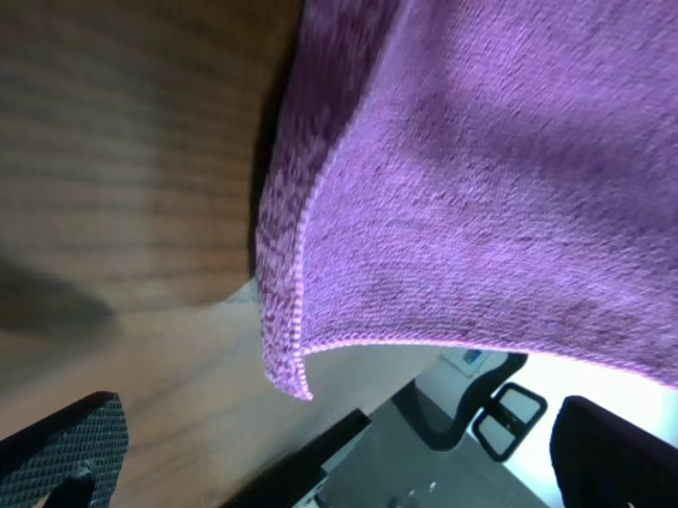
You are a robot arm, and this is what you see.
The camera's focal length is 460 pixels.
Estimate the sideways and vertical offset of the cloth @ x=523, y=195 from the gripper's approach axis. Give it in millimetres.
The alignment correction needed for the cloth @ x=523, y=195 in the gripper's own frame is 57 millimetres to the right and 28 millimetres up.
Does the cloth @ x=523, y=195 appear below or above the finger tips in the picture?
In the picture, the cloth @ x=523, y=195 is above the finger tips.
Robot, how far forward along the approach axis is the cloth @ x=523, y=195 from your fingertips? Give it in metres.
0.060 metres from the fingertips.
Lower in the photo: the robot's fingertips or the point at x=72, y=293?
The robot's fingertips are lower in the photo.
